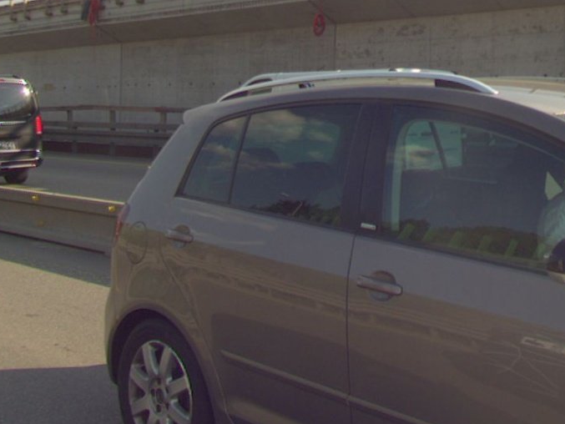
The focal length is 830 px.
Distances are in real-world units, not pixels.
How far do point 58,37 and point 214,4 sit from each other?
896cm

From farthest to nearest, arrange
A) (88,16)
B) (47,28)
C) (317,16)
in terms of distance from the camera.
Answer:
1. (47,28)
2. (88,16)
3. (317,16)

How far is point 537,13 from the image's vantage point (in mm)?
16776

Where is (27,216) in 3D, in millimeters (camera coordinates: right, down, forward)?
(-2817, 22, 9685)

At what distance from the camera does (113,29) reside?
26.9 meters

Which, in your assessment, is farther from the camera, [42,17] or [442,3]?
[42,17]

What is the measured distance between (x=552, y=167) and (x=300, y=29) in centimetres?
1890

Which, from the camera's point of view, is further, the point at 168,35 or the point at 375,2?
the point at 168,35

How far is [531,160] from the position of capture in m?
3.62

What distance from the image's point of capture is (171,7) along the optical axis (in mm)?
24384

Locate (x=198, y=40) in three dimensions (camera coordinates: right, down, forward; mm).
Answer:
(-2538, -5079, 25283)

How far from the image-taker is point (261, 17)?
22.1 meters

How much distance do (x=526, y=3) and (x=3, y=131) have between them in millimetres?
10421

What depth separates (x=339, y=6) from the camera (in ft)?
65.1

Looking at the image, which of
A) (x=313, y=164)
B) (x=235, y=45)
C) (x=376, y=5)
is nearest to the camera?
(x=313, y=164)

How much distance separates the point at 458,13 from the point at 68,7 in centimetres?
1571

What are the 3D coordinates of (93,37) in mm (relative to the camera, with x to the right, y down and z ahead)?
(-6305, -5741, 28272)

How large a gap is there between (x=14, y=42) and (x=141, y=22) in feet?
28.8

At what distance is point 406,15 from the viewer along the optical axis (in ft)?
62.6

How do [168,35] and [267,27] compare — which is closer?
[267,27]

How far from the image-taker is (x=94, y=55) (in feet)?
97.0

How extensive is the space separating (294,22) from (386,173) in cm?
1839

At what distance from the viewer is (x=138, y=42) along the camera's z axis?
27.4 m
